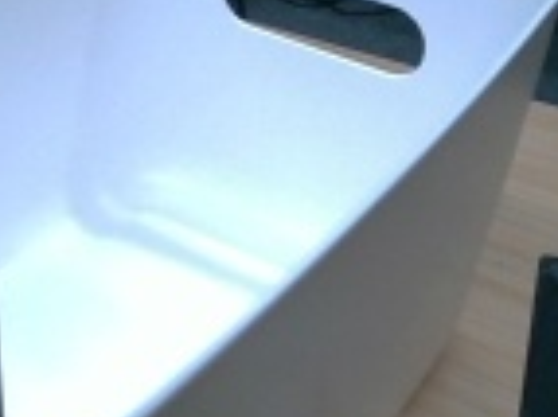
Query: what depth is the bin located at [9, 177] at
Report lengths in centimetres. Return JSON.
Result: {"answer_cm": 33.3}
Query: What depth would a depth sensor at the camera report for point [306, 379]? Report lengths in centimetres. Return JSON.
Result: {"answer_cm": 18.0}
Query: Point [360, 411] vs point [548, 364]: is the first one nearer the camera? Return JSON.
Result: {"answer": false}
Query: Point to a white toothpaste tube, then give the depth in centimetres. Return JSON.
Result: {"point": null, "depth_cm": null}
